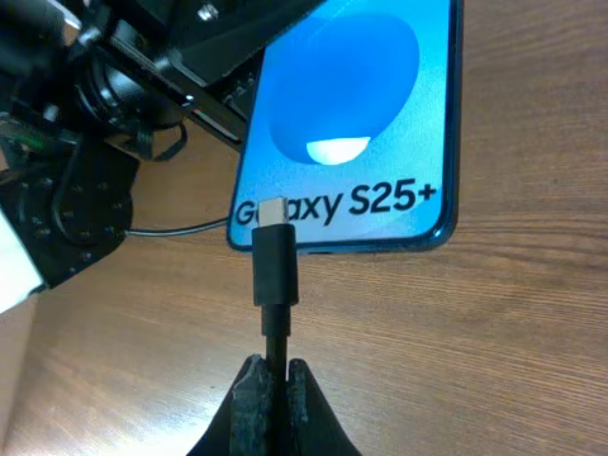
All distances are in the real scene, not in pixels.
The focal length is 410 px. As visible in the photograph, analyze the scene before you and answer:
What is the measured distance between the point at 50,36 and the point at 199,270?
0.334 m

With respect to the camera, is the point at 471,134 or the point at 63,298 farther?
the point at 63,298

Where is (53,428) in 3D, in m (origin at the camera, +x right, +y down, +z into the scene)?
(-0.385, 0.309, 0.609)

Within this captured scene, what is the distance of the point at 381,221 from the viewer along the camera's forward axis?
11.0cm

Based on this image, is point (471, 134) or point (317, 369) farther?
point (317, 369)

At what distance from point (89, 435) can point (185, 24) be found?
59.5 cm

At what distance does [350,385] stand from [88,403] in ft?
1.399

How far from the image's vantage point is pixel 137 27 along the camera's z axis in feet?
0.542

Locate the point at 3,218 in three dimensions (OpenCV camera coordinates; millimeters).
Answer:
(-141, -4, 184)

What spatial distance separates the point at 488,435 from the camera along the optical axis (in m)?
0.291

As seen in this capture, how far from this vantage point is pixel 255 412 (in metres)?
0.066

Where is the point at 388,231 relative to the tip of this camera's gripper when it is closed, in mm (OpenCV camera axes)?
(27, -34, 14)

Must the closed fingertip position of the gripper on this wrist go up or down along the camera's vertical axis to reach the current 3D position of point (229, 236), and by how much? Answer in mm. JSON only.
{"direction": "up", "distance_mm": 32}

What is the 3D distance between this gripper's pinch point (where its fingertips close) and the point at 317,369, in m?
0.299

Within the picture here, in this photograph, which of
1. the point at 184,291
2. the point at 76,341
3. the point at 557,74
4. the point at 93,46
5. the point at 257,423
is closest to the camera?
the point at 257,423

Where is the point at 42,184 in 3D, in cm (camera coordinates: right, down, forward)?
(-13.1, -2.2, 19.8)

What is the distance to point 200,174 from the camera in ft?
1.778

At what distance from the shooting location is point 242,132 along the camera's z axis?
0.204 m

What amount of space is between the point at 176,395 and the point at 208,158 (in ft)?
0.974

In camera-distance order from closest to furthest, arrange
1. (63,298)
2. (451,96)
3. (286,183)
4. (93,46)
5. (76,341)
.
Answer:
1. (451,96)
2. (286,183)
3. (93,46)
4. (76,341)
5. (63,298)

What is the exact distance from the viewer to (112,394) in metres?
0.543

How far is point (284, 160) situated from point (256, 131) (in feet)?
0.068

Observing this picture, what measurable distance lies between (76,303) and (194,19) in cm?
63.0

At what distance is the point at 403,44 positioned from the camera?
125 mm

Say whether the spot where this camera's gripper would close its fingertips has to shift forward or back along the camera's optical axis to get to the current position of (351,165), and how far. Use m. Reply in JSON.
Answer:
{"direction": "forward", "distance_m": 0.027}

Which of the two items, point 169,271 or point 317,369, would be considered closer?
point 317,369

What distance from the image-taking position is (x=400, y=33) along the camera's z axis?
12.7 centimetres
